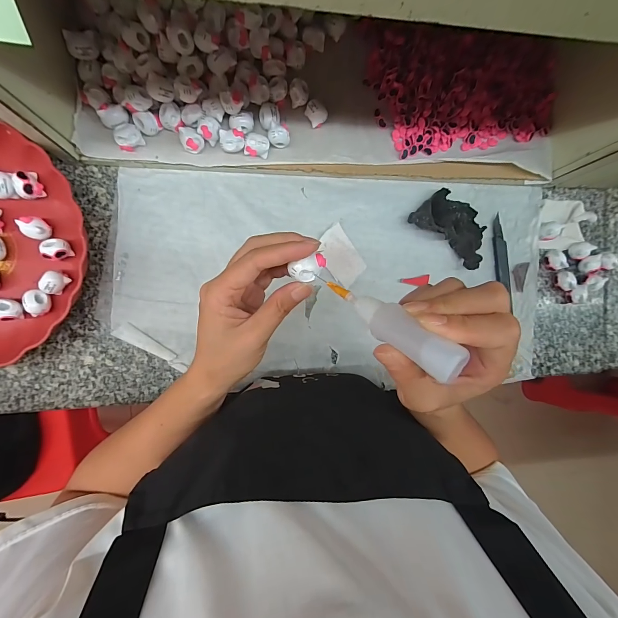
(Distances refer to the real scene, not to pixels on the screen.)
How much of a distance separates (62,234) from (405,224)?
384mm

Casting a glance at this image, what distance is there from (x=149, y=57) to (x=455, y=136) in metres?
0.332

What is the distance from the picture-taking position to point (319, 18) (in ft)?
1.130

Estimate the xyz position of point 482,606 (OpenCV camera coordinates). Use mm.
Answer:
(89, 152, 161)

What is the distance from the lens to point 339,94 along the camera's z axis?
35.8 centimetres

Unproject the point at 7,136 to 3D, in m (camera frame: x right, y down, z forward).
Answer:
(-0.286, -0.164, 0.299)

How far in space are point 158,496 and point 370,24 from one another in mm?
487

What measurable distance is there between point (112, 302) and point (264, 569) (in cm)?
30.1

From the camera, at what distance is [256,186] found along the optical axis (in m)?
0.361

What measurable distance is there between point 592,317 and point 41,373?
68.5 centimetres

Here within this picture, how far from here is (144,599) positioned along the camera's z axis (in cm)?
15.4

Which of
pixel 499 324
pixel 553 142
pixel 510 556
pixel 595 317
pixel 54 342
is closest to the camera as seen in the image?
pixel 499 324

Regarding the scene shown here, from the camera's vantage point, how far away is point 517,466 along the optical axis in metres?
1.688

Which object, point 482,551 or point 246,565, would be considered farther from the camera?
point 482,551

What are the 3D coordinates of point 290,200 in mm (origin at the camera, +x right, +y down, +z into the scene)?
(-21, -126, 366)

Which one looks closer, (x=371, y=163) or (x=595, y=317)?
(x=371, y=163)

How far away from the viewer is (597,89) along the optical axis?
0.338 metres

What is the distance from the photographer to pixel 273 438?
230 mm

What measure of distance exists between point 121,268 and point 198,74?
21.2 centimetres

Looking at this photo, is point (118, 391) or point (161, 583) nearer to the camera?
point (161, 583)

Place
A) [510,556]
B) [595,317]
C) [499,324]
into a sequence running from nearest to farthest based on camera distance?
[499,324], [510,556], [595,317]

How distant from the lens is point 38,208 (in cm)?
33.1

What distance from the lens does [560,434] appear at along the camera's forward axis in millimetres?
1469
